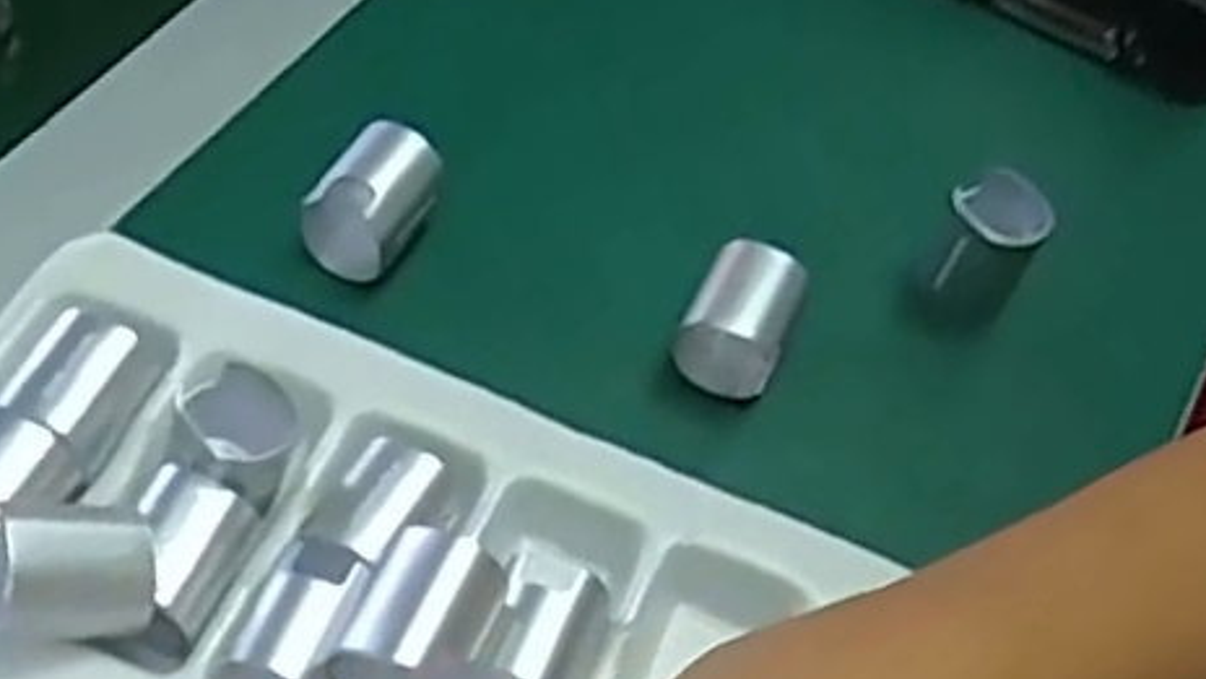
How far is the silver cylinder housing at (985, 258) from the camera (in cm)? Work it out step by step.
Endpoints: (1026, 175), (928, 316)
Actual size ≈ 5.3 cm
Size in the image = sqrt((1026 - 928)^2 + (316 - 175)^2) = 172 px
Focal length ≈ 1540 px
Distance = focal length * actual size / size in the image = 1540 * 5.3 / 172 = 47.5 cm
